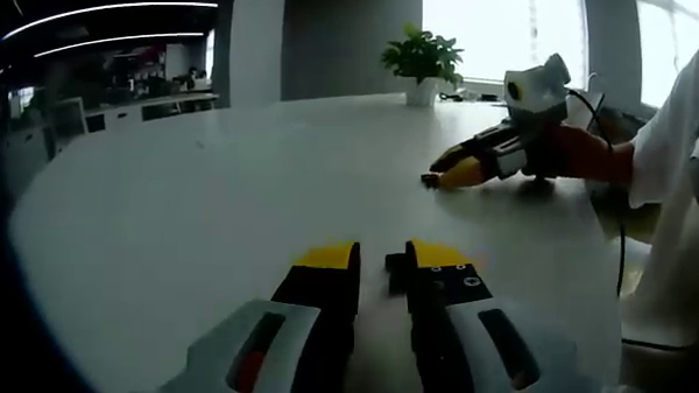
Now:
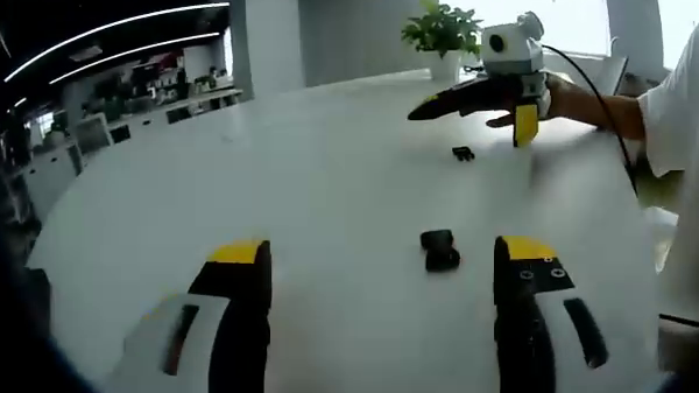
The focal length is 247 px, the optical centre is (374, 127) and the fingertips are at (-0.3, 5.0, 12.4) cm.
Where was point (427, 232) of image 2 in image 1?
[392, 254]
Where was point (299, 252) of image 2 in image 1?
[269, 263]
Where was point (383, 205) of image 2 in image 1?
[352, 225]
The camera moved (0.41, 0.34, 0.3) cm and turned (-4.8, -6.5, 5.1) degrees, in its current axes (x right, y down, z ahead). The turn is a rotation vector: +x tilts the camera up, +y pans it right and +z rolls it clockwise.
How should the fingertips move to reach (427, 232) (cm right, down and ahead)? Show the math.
In image 1: (392, 254)
Lens distortion: small
Without the rotation = (392, 254) rotated by (4.8, 6.5, -5.1) degrees = (429, 228)
Parallax in y = 228 - 232 = -4 px, too small to triangulate
Depth by eye ≈ 13.8 cm
Right of the camera ≈ 3.2 cm
Down from the camera ≈ 6.3 cm
From the fingertips = (right, down, depth) - fingertips = (3.2, 6.3, 13.8) - (-0.3, 5.0, 12.4) = (3.5, 1.3, 1.4) cm
Would the fingertips close on that exact spot? maybe
